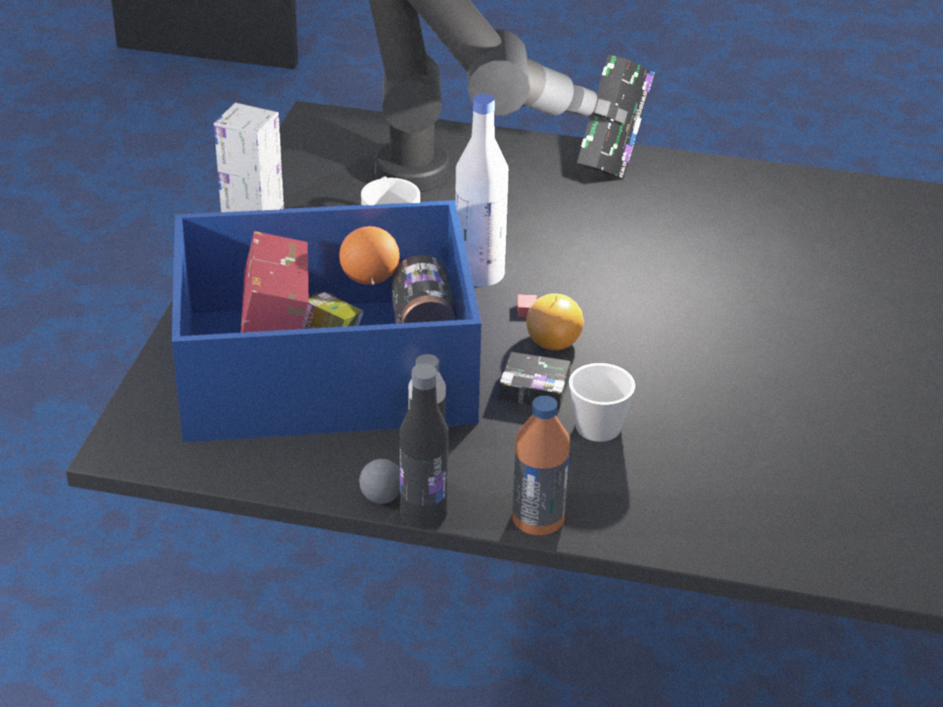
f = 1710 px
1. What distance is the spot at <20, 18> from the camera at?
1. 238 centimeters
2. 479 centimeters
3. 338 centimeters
2
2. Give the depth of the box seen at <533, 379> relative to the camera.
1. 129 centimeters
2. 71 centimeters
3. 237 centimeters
3
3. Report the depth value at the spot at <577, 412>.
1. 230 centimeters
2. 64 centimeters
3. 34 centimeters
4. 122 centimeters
1
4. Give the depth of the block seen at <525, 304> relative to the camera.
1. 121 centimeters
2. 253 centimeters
2
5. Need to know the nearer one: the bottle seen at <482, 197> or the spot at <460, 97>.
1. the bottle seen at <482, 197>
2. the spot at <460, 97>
1
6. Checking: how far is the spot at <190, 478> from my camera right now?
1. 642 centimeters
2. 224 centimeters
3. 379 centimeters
2
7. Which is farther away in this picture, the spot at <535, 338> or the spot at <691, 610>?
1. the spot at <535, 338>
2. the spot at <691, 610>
2
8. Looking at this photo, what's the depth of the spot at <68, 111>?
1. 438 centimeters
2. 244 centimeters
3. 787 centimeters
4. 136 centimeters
1
